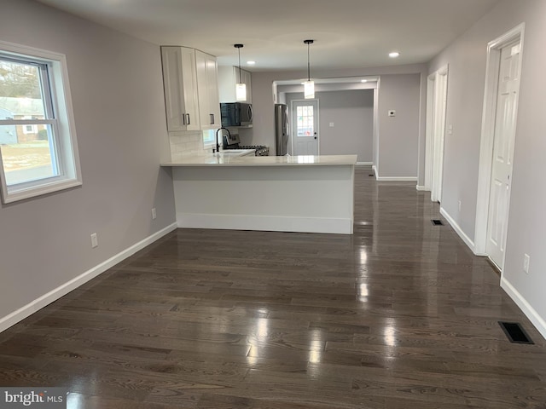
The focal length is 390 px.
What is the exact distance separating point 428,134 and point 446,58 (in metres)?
1.80

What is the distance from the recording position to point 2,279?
2834 millimetres

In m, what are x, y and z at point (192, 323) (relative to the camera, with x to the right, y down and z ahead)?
(-0.58, 0.86, 2.86)

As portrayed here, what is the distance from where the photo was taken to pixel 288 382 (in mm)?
2170

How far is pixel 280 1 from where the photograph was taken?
3.21 metres

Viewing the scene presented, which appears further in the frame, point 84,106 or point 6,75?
point 84,106

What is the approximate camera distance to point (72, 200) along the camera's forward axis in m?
3.49

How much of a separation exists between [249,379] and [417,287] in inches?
70.1

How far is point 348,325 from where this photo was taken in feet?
9.00

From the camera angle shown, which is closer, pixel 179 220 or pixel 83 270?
pixel 83 270

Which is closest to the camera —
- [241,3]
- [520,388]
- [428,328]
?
[520,388]

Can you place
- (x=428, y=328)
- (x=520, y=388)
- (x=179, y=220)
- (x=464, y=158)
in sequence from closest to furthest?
(x=520, y=388) → (x=428, y=328) → (x=464, y=158) → (x=179, y=220)

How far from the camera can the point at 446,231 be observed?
4926 mm

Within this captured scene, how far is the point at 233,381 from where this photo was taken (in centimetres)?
220

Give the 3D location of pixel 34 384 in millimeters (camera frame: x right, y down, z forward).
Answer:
(-1342, 1016, 2219)

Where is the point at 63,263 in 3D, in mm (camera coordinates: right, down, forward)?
(-1816, 514, 3418)

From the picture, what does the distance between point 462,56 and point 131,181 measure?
4.15 meters

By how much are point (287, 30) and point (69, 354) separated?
3.61 metres

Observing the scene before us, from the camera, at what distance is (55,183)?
130 inches

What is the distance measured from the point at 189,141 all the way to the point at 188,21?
2140 millimetres

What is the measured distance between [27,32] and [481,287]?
4.14 m

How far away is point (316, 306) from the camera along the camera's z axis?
10.0ft

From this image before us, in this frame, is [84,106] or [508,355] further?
[84,106]
